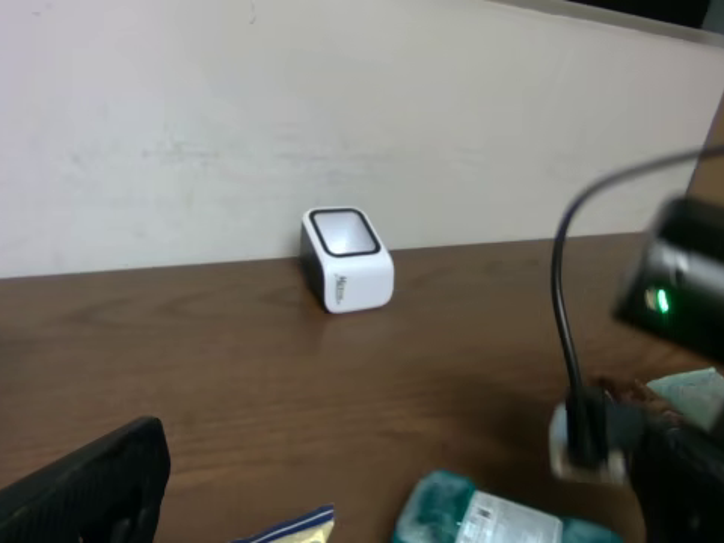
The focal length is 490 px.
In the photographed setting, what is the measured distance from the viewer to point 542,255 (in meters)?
0.805

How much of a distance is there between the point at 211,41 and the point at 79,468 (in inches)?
22.00

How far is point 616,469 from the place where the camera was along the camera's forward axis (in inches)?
9.51

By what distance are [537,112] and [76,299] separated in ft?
2.217

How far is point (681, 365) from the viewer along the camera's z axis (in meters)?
0.551

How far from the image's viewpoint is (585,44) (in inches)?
28.51

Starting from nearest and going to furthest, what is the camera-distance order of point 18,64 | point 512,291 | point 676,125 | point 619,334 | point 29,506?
point 29,506
point 18,64
point 619,334
point 512,291
point 676,125

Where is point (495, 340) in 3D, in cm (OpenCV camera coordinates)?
(15.6, 8.0, 56.2)

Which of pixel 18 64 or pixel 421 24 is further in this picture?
pixel 421 24

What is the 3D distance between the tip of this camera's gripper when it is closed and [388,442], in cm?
33.1

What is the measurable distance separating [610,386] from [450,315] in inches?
7.70

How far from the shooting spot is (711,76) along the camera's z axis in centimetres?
85.7

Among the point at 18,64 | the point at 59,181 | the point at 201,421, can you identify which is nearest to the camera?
the point at 201,421

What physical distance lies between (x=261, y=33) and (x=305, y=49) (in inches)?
2.06

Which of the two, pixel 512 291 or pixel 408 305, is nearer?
pixel 408 305

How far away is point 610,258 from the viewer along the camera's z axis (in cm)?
82.5

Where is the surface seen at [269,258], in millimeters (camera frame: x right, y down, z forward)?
(-126, -18, 684)

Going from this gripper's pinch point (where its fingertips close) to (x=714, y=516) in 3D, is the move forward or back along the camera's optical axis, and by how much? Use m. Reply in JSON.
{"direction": "back", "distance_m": 0.028}

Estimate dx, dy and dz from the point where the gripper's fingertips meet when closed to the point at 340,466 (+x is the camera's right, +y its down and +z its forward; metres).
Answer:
(-0.023, 0.118, 0.286)

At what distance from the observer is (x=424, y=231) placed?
0.765 meters

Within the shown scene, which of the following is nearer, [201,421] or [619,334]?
[201,421]

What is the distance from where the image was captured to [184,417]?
16.19 inches

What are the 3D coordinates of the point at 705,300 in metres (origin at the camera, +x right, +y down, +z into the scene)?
(0.156, 0.013, 0.210)

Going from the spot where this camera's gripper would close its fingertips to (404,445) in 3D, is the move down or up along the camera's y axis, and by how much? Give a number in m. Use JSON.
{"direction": "down", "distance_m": 0.111}

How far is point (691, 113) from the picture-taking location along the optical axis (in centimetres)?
88.0

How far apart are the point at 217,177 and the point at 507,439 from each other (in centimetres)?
44.3

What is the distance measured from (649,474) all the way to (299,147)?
1.952ft
